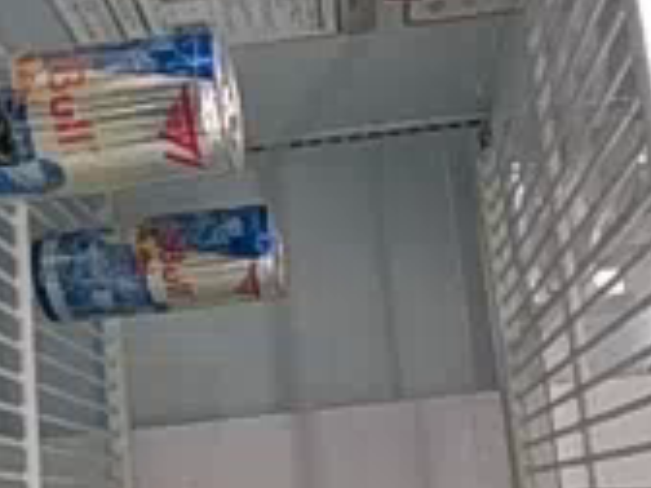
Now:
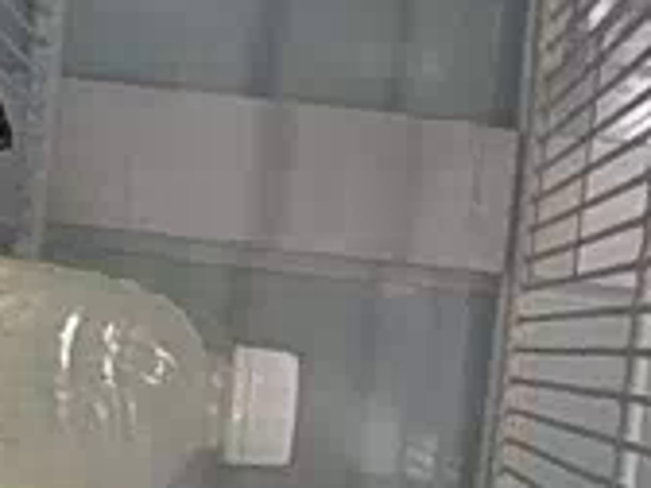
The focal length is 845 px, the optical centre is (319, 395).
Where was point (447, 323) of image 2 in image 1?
out of view
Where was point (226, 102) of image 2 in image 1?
[262, 421]
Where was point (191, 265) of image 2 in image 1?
out of view
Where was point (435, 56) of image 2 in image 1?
[419, 346]
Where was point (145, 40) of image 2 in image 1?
[191, 386]
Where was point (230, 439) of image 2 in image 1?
out of view
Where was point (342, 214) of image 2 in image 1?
out of view
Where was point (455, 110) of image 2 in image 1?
[444, 384]
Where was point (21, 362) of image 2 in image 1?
out of view
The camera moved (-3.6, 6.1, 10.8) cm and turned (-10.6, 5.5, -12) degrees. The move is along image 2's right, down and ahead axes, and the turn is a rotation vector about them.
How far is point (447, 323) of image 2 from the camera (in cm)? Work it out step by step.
Match in image 1: out of view, so can't triangulate
Depth by eye ~ 49.9 cm
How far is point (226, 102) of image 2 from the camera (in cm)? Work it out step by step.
Match in image 1: (262, 421)
Lens distortion: small
With the camera's turn undone = (262, 421) rotated by (10.6, -5.5, 12) degrees = (191, 243)
Shift in y = 243 - 102 = 141 px
Pixels from centre = 243 - 395 = -152 px
Depth = (focal length * move down - pixels from centre * move ahead) / shift = (845 * 6.1 - (-152) * 10.8) / 141 = (5154.5 - (-1641.6)) / 141 = 6796.1 / 141 = 48.2 cm
